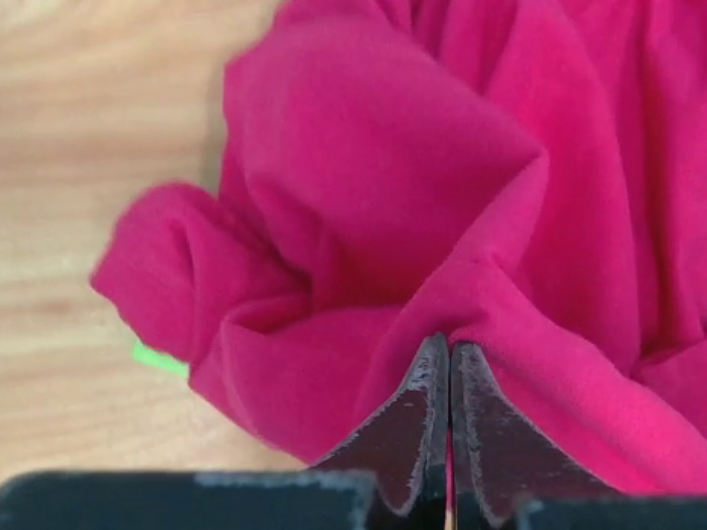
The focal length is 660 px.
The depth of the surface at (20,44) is 28 cm.
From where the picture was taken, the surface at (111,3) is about 28 cm away.
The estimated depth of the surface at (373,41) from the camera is 23 cm.
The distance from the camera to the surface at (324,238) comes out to 25 cm.
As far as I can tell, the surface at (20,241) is 28 cm from the camera.
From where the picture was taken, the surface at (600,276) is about 26 cm away.
